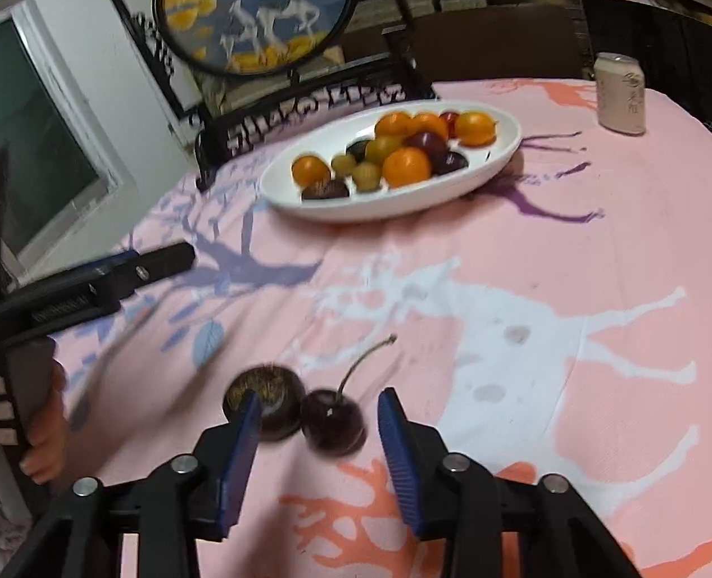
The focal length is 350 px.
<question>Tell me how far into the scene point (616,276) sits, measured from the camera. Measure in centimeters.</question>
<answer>16.1 centimeters from the camera.</answer>
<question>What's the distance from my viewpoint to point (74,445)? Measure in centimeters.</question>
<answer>18.3 centimeters from the camera.</answer>
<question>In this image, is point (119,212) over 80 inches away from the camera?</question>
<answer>nope</answer>
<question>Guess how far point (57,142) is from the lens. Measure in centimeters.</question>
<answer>Looks like 88.9 centimeters.</answer>
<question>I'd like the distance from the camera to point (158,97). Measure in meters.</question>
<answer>The depth is 1.130 meters.</answer>
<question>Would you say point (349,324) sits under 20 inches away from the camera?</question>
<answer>yep</answer>
